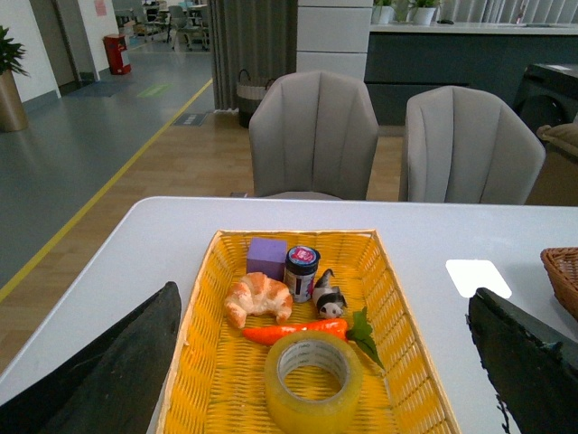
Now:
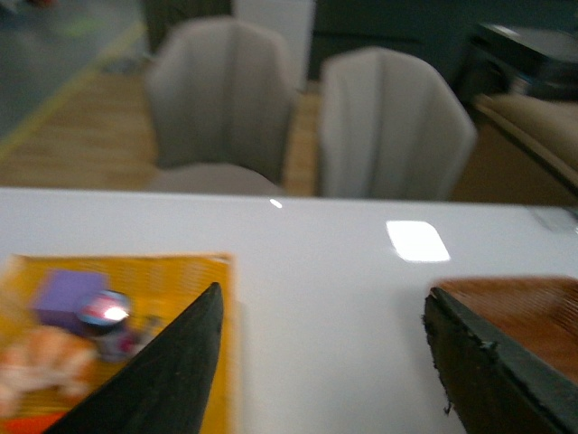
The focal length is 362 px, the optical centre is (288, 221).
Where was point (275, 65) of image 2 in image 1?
[360, 103]
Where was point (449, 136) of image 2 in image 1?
[521, 156]
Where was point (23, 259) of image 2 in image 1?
[222, 233]
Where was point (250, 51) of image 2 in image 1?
[338, 93]
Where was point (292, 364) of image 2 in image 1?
[433, 313]
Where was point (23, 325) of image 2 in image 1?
[227, 279]
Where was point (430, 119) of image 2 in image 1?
[501, 143]
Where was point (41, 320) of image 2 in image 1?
[247, 270]
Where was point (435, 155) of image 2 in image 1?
[509, 174]
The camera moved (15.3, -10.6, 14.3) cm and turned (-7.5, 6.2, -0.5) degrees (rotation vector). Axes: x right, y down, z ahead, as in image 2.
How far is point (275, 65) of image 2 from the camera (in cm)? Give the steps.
Match in image 1: (360, 103)
Lens distortion: small
Corrected for the turn = (360, 103) rotated by (7.5, -6.2, 0.5) degrees = (324, 51)
Shift in x = 324 − 275 = 49 px
Pixels from centre = 324 − 288 = 36 px
Depth = (focal length × move right − pixels from centre × move ahead) ÷ shift = (362 × 15.3 − 36 × 14.3) ÷ 49 = (5538.6 − 514.8) ÷ 49 = 5023.8 ÷ 49 = 102.5 cm
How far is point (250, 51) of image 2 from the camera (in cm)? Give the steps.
Match in image 1: (338, 93)
Lens distortion: small
Corrected for the turn = (338, 93) rotated by (7.5, -6.2, 0.5) degrees = (302, 39)
Shift in x = 302 − 250 = 52 px
Pixels from centre = 302 − 288 = 14 px
Depth = (focal length × move right − pixels from centre × move ahead) ÷ shift = (362 × 15.3 − 14 × 14.3) ÷ 52 = (5538.6 − 200.2) ÷ 52 = 5338.4 ÷ 52 = 102.7 cm
